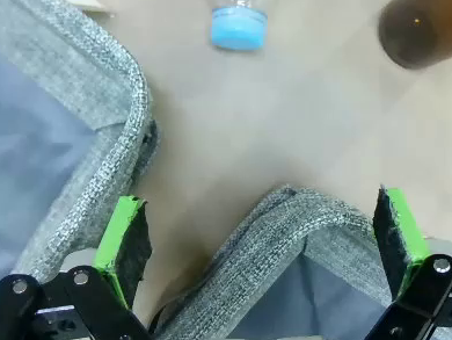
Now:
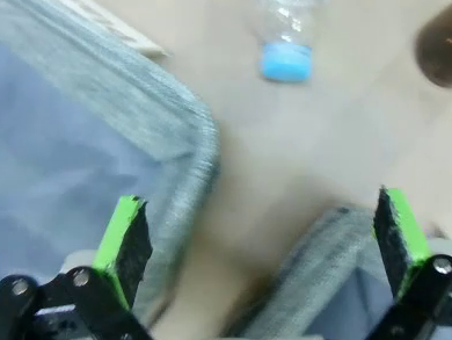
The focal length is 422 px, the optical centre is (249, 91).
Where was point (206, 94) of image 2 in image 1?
[150, 60]
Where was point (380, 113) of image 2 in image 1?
[337, 91]
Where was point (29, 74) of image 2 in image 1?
out of view
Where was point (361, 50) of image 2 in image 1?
[320, 23]
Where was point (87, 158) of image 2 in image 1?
[21, 123]
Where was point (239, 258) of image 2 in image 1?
[177, 239]
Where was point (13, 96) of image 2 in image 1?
out of view
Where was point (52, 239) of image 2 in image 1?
out of view
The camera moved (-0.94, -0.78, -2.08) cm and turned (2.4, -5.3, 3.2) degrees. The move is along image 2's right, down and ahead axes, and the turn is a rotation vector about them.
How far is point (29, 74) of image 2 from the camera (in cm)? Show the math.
Same point in image 1: out of view, so can't triangulate
Depth ≈ 28.0 cm
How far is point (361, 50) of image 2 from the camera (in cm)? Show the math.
Same point in image 1: (320, 23)
Lens distortion: small
Without the rotation = (320, 23) rotated by (-2.4, 5.3, -3.2) degrees = (357, 35)
Parallax in y = 35 − 50 = -15 px
Pixels from centre = 35 − 91 = -56 px
Depth = (focal length × move down − pixels from centre × move ahead) ÷ parallax = (422 × (-0.78) − (-56) × (-2.08)) ÷ (-15) = (-329.16 − 116.48) ÷ (-15) = -445.64 ÷ (-15) = 29.7 cm
